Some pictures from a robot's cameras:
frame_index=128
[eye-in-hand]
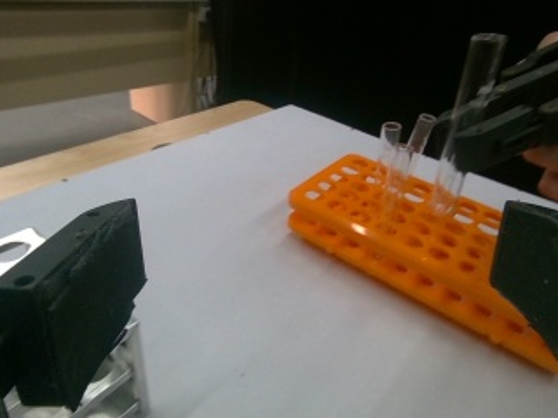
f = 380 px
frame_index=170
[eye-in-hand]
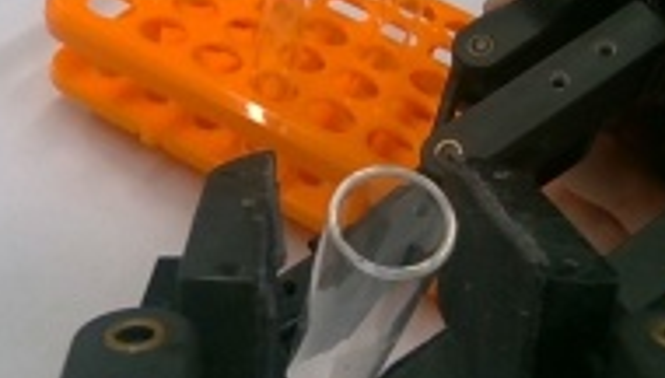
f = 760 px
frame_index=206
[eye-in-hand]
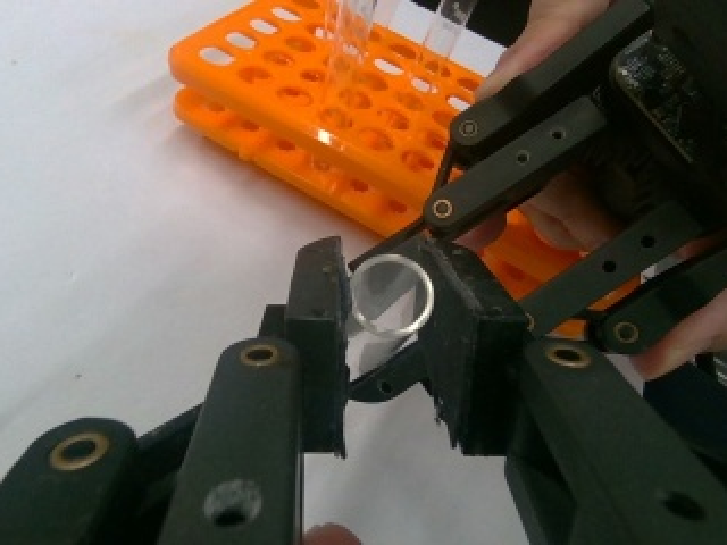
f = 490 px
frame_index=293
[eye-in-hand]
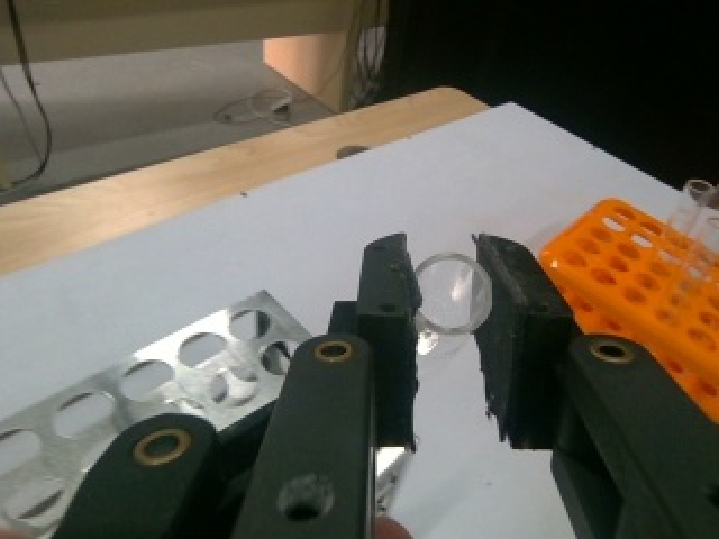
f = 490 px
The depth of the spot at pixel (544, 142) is 0.55 m.
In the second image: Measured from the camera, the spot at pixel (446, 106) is 0.15 m away.
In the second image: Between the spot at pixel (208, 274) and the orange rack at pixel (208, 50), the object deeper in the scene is the orange rack at pixel (208, 50).
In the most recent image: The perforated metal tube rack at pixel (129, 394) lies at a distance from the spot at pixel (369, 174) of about 0.32 m.
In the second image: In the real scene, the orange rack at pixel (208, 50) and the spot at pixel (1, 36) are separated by 0.11 m, point to point.
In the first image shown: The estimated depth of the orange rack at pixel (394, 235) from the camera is 0.30 m.
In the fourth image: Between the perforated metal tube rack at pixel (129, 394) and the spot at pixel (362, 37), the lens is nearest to the perforated metal tube rack at pixel (129, 394).
